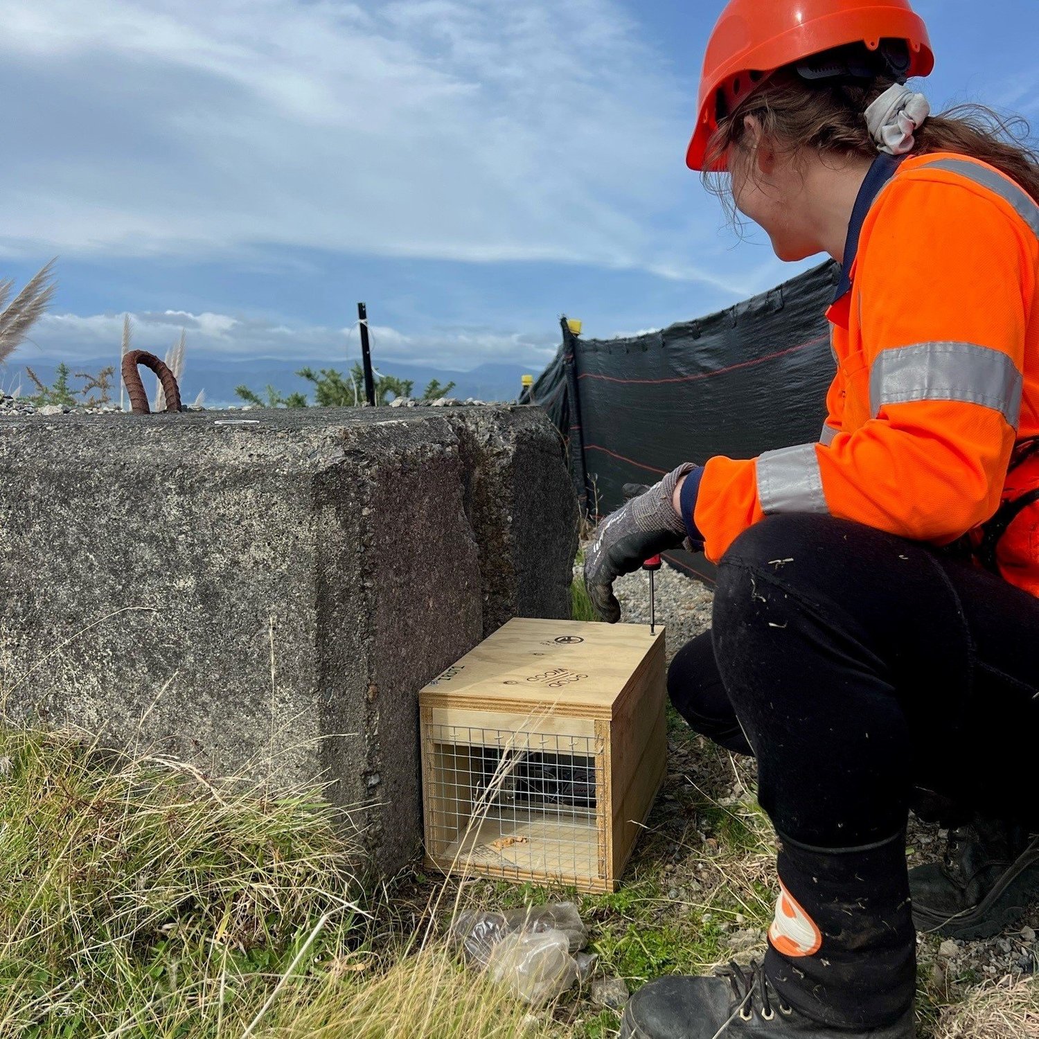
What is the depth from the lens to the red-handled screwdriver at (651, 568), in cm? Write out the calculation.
Edges: (659, 554), (651, 633)
True span across the view ≈ 17.9 cm
Span in pixels = √((659 - 651)² + (633 - 554)²) = 79 px
Focal length ≈ 920 px
Distance from the camera = focal length × true span / span in pixels = 920 × 17.9 / 79 = 208.5 cm
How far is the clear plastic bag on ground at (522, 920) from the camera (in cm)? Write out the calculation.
Edges: (455, 940), (586, 928)
True span across the view ≈ 26.5 cm
Span in pixels = √((586 - 455)² + (940 - 928)²) = 132 px
Distance from the camera = focal length × true span / span in pixels = 920 × 26.5 / 132 = 184.7 cm
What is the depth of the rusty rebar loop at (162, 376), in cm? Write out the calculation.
Edges: (144, 350), (144, 414)
True span across the view ≈ 20.0 cm
Span in pixels = 414 - 350 = 64 px
Distance from the camera = focal length × true span / span in pixels = 920 × 20.0 / 64 = 287.5 cm
